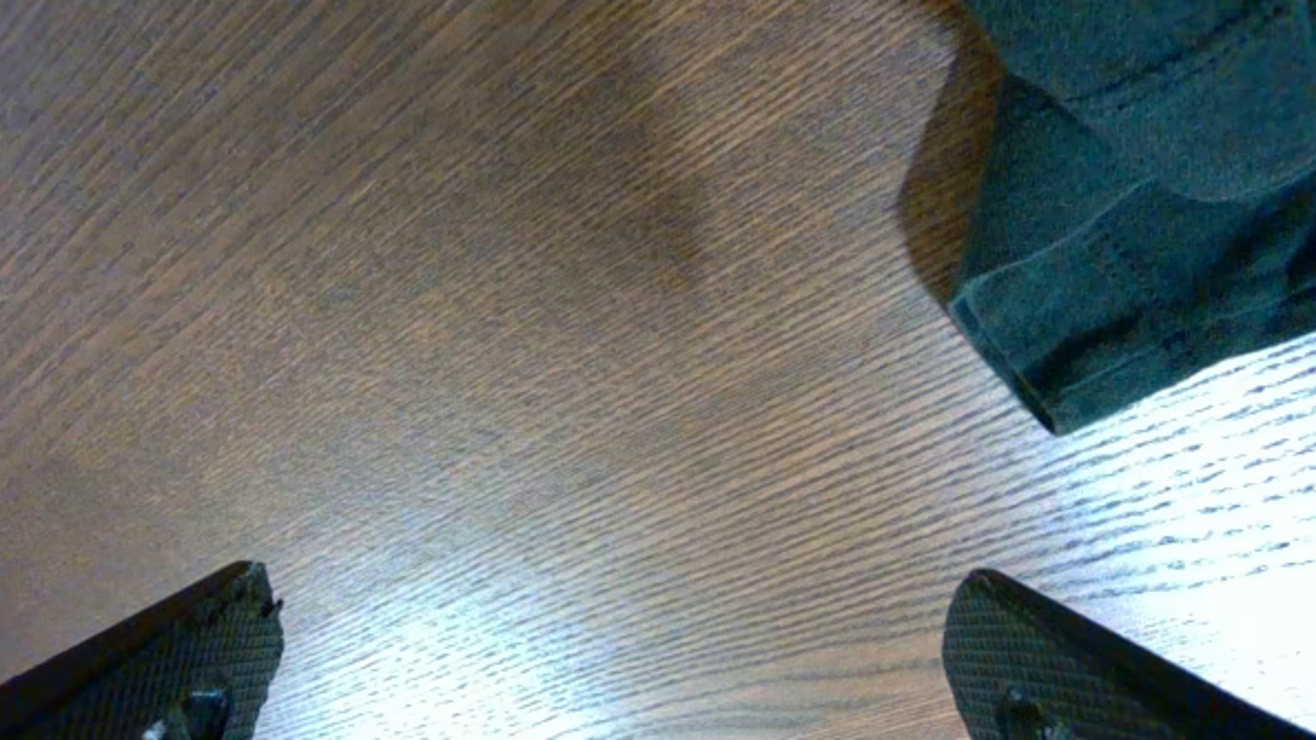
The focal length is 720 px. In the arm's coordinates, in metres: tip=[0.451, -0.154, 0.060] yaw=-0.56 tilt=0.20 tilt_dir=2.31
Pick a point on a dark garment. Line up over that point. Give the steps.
Dark garment: at (1146, 260)
Where the gripper would land: (670, 391)
Error right in the picture ≈ 0.082 m
Error up in the picture ≈ 0.035 m
Picture right, in the arm's axes = (cos(yaw), sin(yaw)) = (cos(-0.56), sin(-0.56)) = (0.847, -0.531)
Picture up, in the arm's axes = (-sin(yaw), cos(yaw)) = (0.531, 0.847)
Move = error right × picture right + error up × picture up = 0.082 × (0.847, -0.531) + 0.035 × (0.531, 0.847) = (0.088, -0.014) m
Goal = tip + move = (0.451, -0.154) + (0.088, -0.014) = (0.539, -0.168) m
Distance to move = √(0.088² + (-0.014)²) = 0.089 m
Lined up already (within 0.02 m)? 0.089 ≥ 0.02, so no
